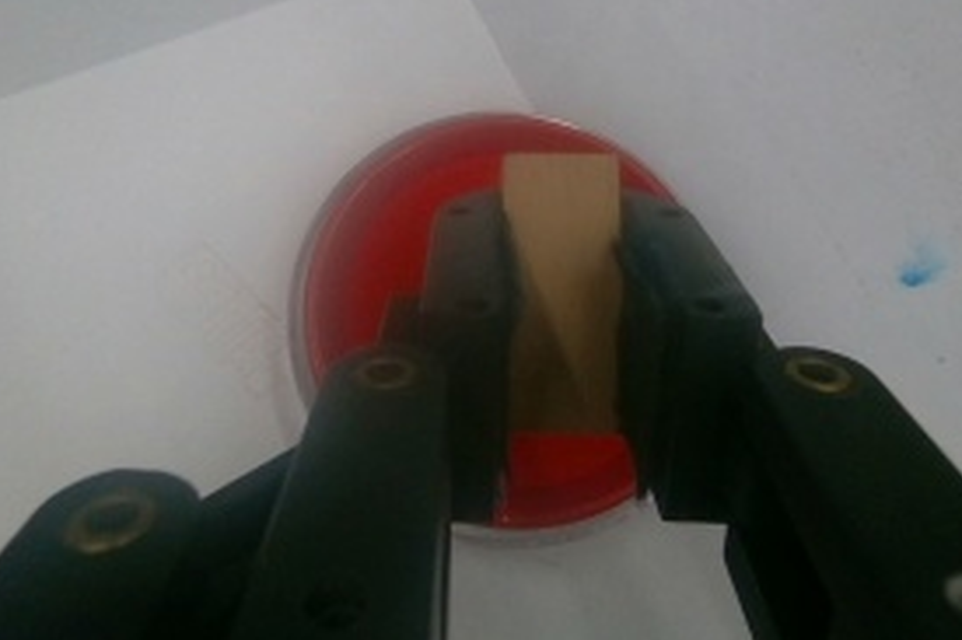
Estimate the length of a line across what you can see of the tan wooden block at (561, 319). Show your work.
Actual size ≈ 3.5 cm
Edges: (561, 155), (561, 431)
Apparent size = 431 - 155 = 276 px
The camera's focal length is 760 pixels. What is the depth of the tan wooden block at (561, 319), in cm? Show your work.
Depth = focal length × actual size / apparent size = 760 × 3.5 / 276 = 9.6 cm
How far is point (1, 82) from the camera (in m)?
0.152
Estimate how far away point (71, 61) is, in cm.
15.6
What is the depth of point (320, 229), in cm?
13.6
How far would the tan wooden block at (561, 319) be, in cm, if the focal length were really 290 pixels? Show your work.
Depth = focal length × actual size / apparent size = 290 × 3.5 / 276 = 3.7 cm
